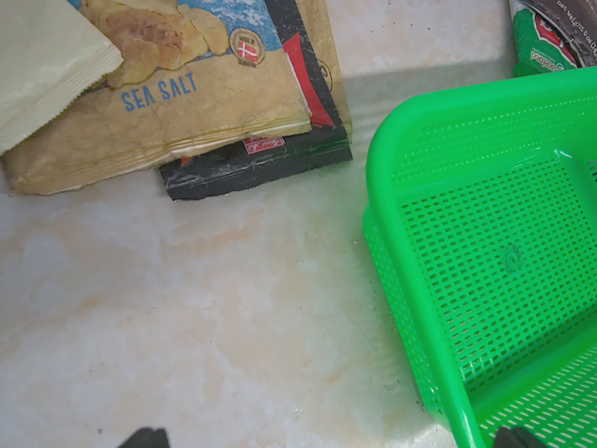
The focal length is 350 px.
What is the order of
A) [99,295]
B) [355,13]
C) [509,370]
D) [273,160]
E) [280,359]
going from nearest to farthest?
1. [99,295]
2. [280,359]
3. [273,160]
4. [509,370]
5. [355,13]

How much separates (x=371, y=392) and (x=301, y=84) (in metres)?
0.243

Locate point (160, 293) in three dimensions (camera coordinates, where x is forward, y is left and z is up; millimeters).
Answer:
(250, 95, -46)

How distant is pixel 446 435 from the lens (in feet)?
0.918

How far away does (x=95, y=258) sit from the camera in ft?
0.805

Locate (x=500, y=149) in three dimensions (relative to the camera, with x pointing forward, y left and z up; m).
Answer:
(0.329, -0.195, 0.066)

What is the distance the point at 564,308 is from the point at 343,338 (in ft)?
0.806

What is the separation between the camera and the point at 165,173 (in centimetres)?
26.0

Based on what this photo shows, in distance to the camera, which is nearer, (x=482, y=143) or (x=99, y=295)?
(x=99, y=295)

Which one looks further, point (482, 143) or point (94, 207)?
point (482, 143)

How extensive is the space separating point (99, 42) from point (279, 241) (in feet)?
0.575

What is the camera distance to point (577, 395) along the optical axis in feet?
0.888

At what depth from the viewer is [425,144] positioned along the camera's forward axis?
0.268 meters

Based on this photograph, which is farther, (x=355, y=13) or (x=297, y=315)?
(x=355, y=13)

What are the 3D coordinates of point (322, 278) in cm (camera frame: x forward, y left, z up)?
(28.6, -2.1, -4.2)

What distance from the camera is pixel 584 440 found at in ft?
0.747

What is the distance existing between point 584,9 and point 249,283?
0.497 meters

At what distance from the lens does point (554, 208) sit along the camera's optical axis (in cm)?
37.3

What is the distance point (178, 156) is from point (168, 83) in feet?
0.166

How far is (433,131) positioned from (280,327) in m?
0.179

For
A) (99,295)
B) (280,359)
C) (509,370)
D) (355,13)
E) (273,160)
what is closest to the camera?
(99,295)

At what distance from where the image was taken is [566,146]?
38.6cm

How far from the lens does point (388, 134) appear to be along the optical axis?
0.733 ft
